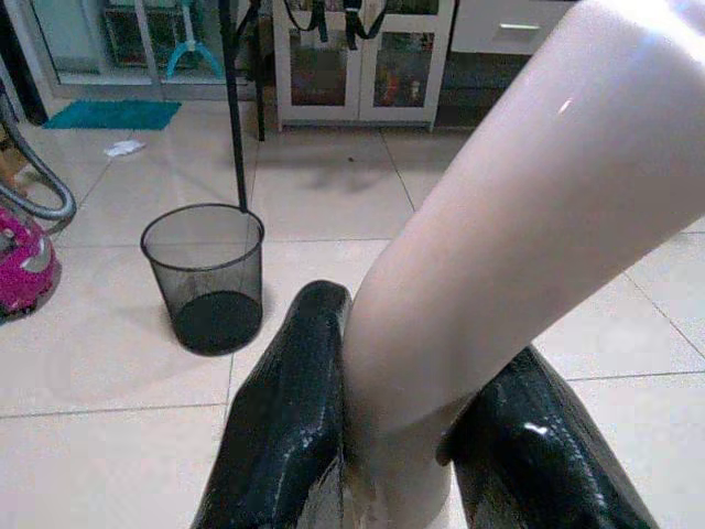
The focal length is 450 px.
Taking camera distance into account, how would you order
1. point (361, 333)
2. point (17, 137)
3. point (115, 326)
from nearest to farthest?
point (361, 333) < point (115, 326) < point (17, 137)

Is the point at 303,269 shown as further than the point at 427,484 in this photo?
Yes

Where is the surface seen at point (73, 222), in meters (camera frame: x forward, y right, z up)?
(1.294, -0.817, 0.112)

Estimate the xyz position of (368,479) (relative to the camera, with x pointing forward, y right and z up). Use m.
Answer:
(0.072, 0.002, -0.035)

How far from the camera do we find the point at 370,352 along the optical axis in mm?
62

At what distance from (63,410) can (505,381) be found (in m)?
0.974

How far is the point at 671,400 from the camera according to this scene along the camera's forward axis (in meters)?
0.893

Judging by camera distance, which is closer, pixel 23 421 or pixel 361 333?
pixel 361 333

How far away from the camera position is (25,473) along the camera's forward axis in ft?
2.399

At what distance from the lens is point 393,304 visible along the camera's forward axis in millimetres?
60

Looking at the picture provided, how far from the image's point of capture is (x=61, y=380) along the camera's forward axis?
2.838 ft

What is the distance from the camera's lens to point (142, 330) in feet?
3.186

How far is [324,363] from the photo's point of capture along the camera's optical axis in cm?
5.7

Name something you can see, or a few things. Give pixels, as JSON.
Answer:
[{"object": "pale dustpan handle", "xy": [496, 241]}]

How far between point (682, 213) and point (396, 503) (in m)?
0.075

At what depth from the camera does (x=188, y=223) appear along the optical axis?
95.6 cm

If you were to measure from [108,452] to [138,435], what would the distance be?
5.0 centimetres

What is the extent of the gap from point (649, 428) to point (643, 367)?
0.523 feet
